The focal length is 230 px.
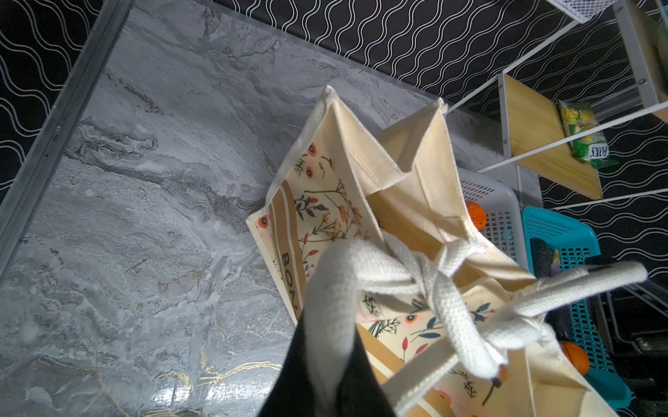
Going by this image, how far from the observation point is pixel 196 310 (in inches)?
13.90

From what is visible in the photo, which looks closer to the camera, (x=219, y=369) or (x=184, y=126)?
(x=219, y=369)

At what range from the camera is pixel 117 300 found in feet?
1.064

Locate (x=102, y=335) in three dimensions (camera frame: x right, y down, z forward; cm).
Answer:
(-29.9, 17.4, 31.0)

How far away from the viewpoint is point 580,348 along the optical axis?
1.706ft

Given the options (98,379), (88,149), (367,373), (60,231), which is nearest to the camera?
(367,373)

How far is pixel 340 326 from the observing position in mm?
63

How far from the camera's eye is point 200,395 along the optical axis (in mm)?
330

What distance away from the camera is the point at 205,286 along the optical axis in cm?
36.4

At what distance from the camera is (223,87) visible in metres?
0.453

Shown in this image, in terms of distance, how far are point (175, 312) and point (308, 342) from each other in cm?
36.7

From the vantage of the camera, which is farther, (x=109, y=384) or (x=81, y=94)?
(x=81, y=94)

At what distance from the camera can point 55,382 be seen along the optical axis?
286 millimetres

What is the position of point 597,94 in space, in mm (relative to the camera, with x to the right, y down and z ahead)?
(740, -257, 641)

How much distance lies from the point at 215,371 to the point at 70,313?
0.200 metres

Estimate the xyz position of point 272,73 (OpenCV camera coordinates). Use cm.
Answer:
(-11.8, -24.3, 49.9)

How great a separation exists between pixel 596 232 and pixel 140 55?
111.7 centimetres

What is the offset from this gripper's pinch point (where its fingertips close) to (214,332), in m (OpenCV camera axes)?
(-0.171, 0.142, 0.260)

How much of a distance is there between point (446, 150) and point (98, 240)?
45.4cm

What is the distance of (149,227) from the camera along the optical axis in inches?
14.05

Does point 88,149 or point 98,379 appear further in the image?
point 88,149

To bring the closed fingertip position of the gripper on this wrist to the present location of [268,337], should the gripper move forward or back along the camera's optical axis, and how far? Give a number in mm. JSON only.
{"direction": "forward", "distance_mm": 283}

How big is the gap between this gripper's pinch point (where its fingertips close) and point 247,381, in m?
0.356

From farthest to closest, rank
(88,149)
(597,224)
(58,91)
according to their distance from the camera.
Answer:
(597,224)
(58,91)
(88,149)

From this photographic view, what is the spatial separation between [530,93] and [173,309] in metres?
0.799

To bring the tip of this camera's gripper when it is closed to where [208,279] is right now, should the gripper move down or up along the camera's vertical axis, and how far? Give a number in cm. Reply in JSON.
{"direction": "down", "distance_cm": 7.2}

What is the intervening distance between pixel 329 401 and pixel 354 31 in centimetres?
64.3
